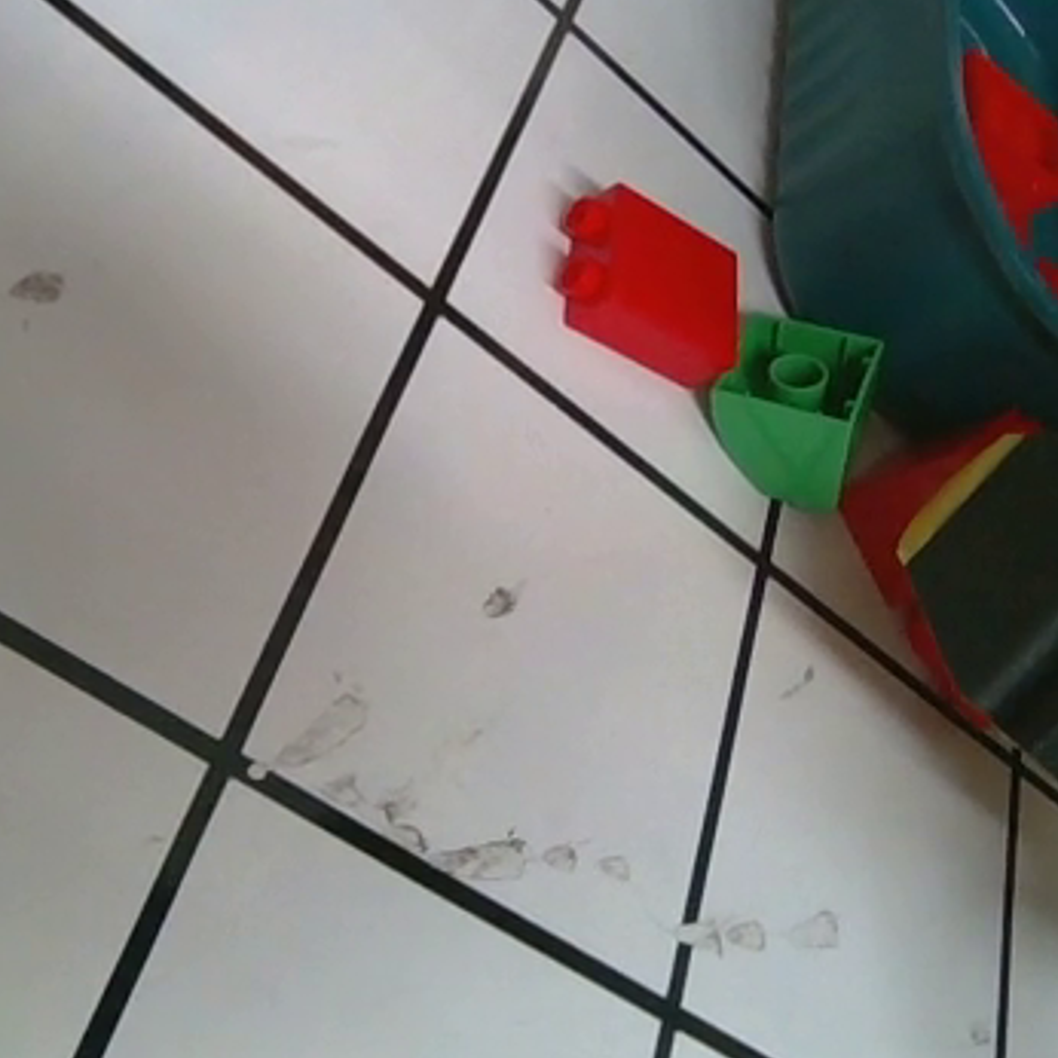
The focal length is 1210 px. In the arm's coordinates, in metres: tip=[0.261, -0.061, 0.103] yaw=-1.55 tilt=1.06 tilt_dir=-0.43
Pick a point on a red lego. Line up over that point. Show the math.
Red lego: at (643, 282)
Where the gripper would land: (45, 919)
Error right in the image ~ 0.104 m
Error up in the image ~ 0.131 m
Image right, in the arm's axes = (cos(yaw), sin(yaw)) = (cos(-1.55), sin(-1.55)) = (0.021, -1.000)
Image up, in the arm's axes = (-sin(yaw), cos(yaw)) = (1.000, 0.021)
Move = error right * image right + error up * image up = 0.104 * (0.021, -1.000) + 0.131 * (1.000, 0.021) = (0.133, -0.101) m
Target = tip + move = (0.261, -0.061) + (0.133, -0.101) = (0.394, -0.162) m
Length of the move = sqrt(0.133**2 + (-0.101)**2) = 0.167 m
Already lined up (within 0.02 m)? 0.167 >= 0.02, so no
